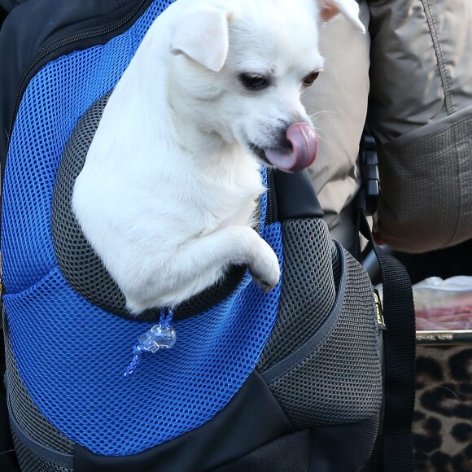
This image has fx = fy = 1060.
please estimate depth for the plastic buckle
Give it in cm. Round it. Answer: The plastic buckle lies at roughly 78 cm from the camera.
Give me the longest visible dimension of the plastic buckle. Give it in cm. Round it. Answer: The object referred to as the plastic buckle is roughly 6 cm long.
